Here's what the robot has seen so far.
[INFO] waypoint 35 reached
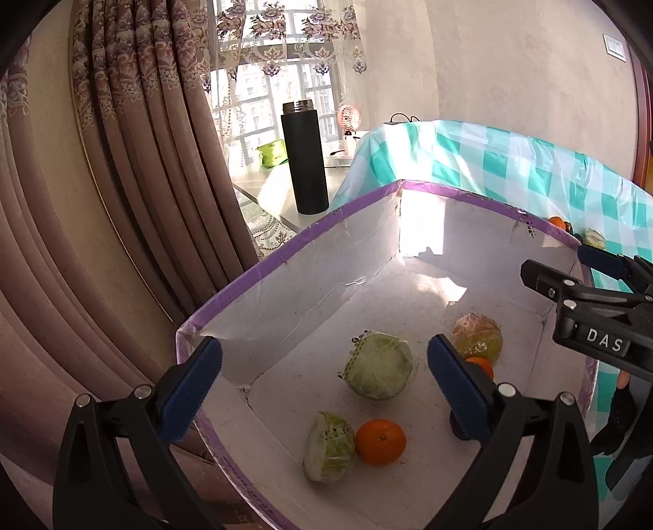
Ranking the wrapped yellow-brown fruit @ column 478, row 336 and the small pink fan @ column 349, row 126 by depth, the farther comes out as the small pink fan.
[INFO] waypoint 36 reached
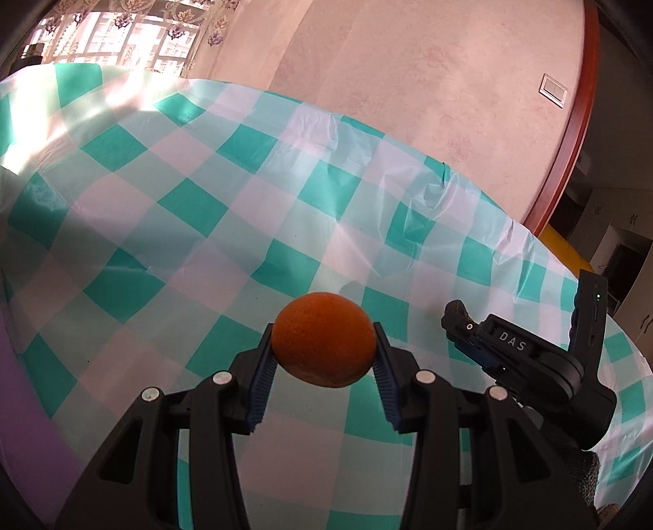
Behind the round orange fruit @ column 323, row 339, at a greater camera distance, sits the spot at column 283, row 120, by 7in.
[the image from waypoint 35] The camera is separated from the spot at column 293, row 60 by 31in.
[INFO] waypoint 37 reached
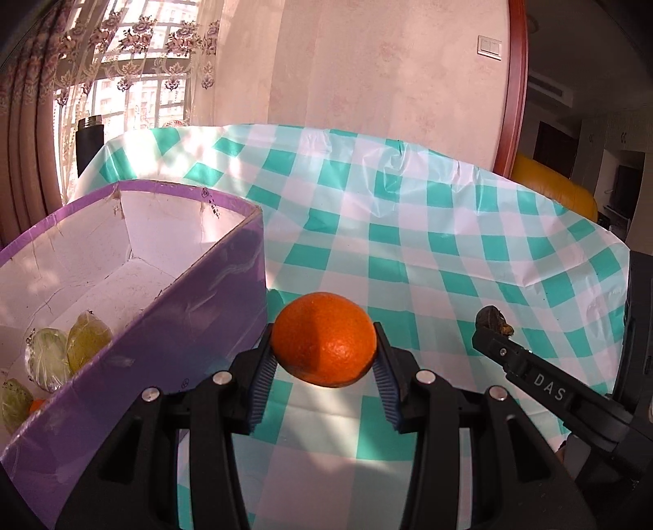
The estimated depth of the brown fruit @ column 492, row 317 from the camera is 7in.
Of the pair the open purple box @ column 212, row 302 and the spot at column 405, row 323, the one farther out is the spot at column 405, row 323.
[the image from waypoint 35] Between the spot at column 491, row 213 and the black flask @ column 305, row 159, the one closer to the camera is the spot at column 491, row 213.
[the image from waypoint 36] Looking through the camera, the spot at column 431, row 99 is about 23in away.
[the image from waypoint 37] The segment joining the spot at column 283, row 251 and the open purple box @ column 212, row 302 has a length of 9in.
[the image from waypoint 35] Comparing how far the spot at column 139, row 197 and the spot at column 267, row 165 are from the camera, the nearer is the spot at column 139, row 197.
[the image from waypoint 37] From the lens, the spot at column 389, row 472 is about 5in away.
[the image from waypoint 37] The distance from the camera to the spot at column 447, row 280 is 14in.
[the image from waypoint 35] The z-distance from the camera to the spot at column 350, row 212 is 10in.
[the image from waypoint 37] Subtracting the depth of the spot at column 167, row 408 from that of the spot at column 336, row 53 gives 27in.
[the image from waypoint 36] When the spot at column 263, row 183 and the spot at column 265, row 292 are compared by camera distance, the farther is the spot at column 263, row 183.
